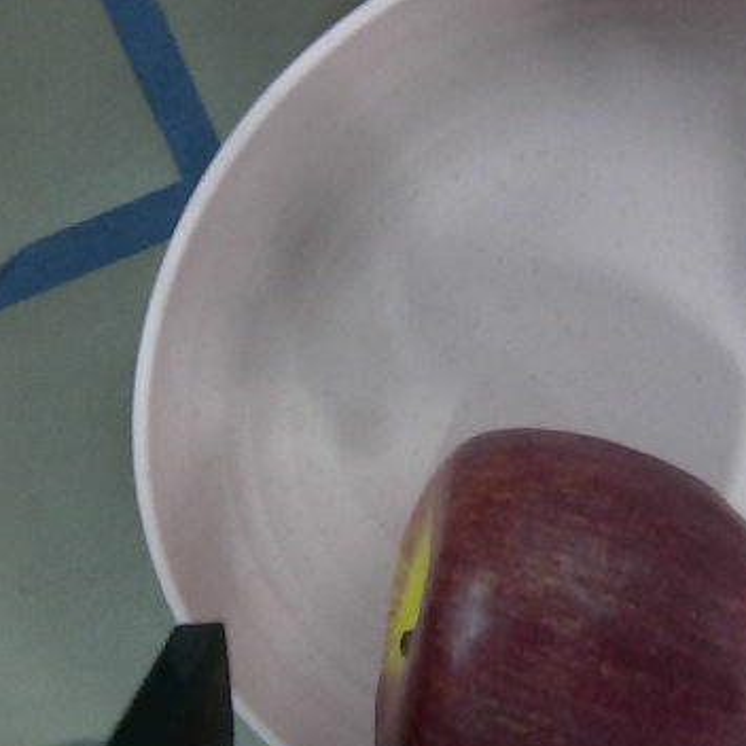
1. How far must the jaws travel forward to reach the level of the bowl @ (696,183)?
6.0 centimetres ahead.
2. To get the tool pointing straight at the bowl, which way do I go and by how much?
3.6 centimetres right and 7.3 centimetres up, roughly.
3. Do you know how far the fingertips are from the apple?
Distance is 1.3 centimetres.
